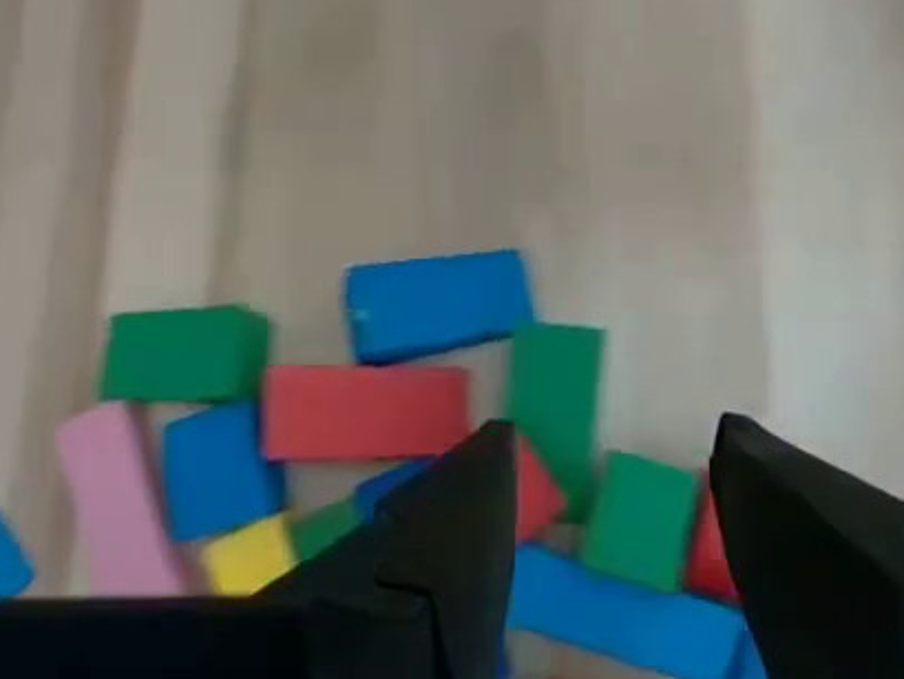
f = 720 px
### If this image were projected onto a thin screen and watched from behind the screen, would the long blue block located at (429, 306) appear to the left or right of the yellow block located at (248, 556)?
left

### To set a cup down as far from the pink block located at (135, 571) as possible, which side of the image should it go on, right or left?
right

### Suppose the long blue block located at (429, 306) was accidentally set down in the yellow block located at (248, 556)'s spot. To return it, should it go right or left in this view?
right

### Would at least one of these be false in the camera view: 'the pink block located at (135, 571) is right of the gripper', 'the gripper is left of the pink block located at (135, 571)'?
yes

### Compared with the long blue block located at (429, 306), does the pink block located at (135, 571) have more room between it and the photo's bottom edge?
no

